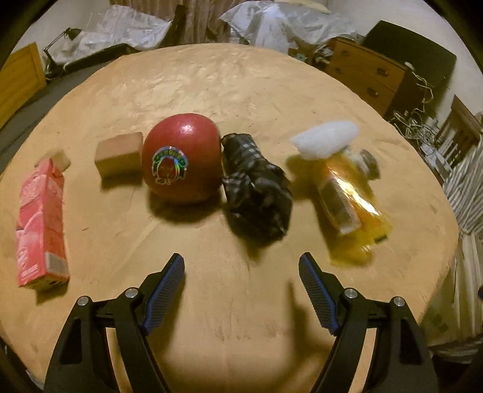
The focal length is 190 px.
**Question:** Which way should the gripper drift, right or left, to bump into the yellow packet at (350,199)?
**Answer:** Right.

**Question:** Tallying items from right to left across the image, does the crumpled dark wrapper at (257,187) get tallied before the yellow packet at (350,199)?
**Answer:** No.

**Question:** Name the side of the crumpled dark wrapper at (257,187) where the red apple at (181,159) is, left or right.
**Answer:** Left.

